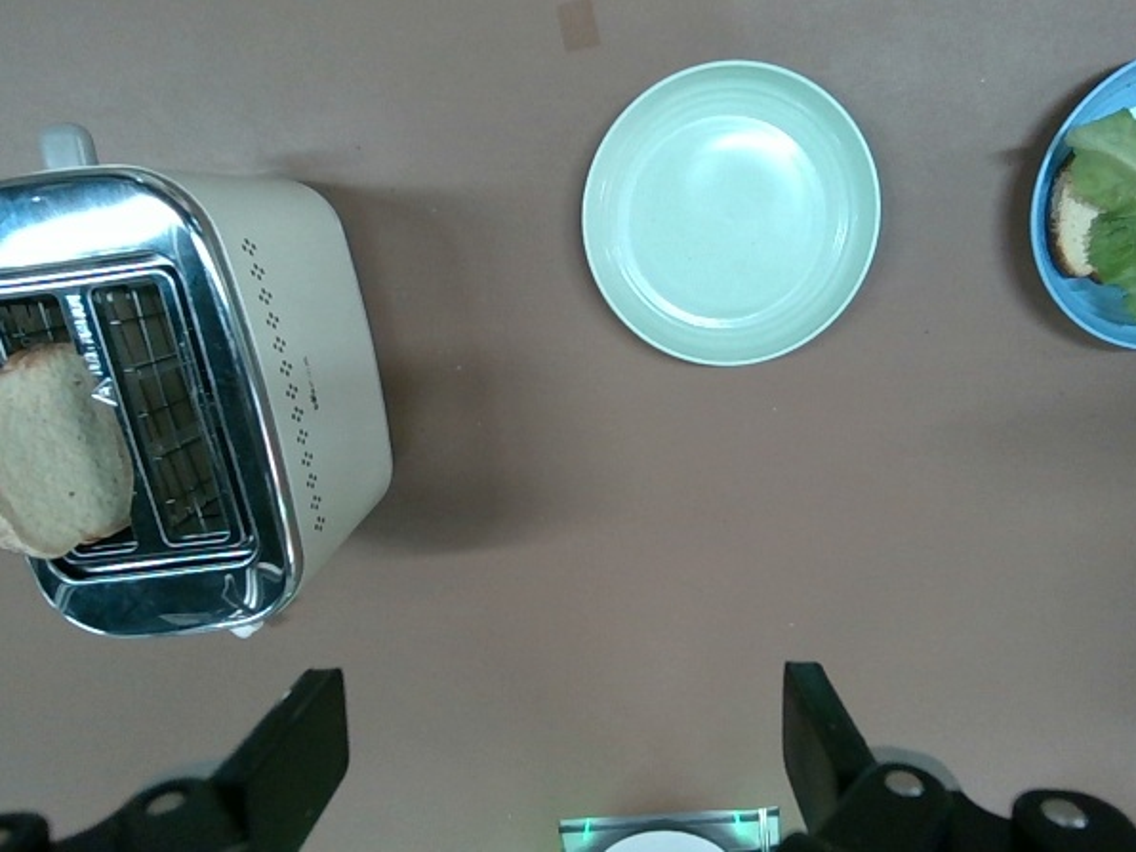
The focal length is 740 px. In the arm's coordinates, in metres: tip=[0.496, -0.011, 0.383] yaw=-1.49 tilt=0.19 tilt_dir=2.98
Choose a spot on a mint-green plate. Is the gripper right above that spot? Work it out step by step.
Mint-green plate: pixel (734, 189)
Going straight down, the gripper lands at: (624, 345)
Offset right in the image ≈ 0.077 m
Offset up in the image ≈ 0.107 m
Image right, in the arm's axes = (cos(yaw), sin(yaw)) = (cos(-1.49), sin(-1.49)) = (0.081, -0.997)
Image up, in the arm's axes = (-sin(yaw), cos(yaw)) = (0.997, 0.081)
Move = offset right × image right + offset up × image up = 0.077 × (0.081, -0.997) + 0.107 × (0.997, 0.081) = (0.113, -0.068) m
Goal = tip + move = (0.496, -0.011) + (0.113, -0.068) = (0.609, -0.079) m
Distance to move = √(0.113² + (-0.068)²) = 0.132 m
Lined up (within 0.02 m)? 0.132 ≥ 0.02, so no
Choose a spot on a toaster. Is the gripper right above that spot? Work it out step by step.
Toaster: pixel (204, 294)
Going straight down, the gripper lands at: (624, 345)
Offset right in the image ≈ -0.199 m
Offset up in the image ≈ 0.063 m
Image right, in the arm's axes = (cos(yaw), sin(yaw)) = (cos(-1.49), sin(-1.49)) = (0.081, -0.997)
Image up, in the arm's axes = (-sin(yaw), cos(yaw)) = (0.997, 0.081)
Move = offset right × image right + offset up × image up = -0.199 × (0.081, -0.997) + 0.063 × (0.997, 0.081) = (0.047, 0.204) m
Goal = tip + move = (0.496, -0.011) + (0.047, 0.204) = (0.543, 0.193) m
Distance to move = √(0.047² + 0.204²) = 0.209 m
Lined up (within 0.02 m)? 0.209 ≥ 0.02, so no
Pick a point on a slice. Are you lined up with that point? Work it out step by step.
Slice: pixel (65, 460)
Going straight down, the gripper lands at: (624, 345)
Offset right in the image ≈ -0.279 m
Offset up in the image ≈ -0.018 m
Image right, in the arm's axes = (cos(yaw), sin(yaw)) = (cos(-1.49), sin(-1.49)) = (0.081, -0.997)
Image up, in the arm's axes = (-sin(yaw), cos(yaw)) = (0.997, 0.081)
Move = offset right × image right + offset up × image up = -0.279 × (0.081, -0.997) + (-0.018) × (0.997, 0.081) = (-0.041, 0.277) m
Goal = tip + move = (0.496, -0.011) + (-0.041, 0.277) = (0.455, 0.266) m
Distance to move = √((-0.041)² + 0.277²) = 0.280 m
Lined up (within 0.02 m)? 0.280 ≥ 0.02, so no
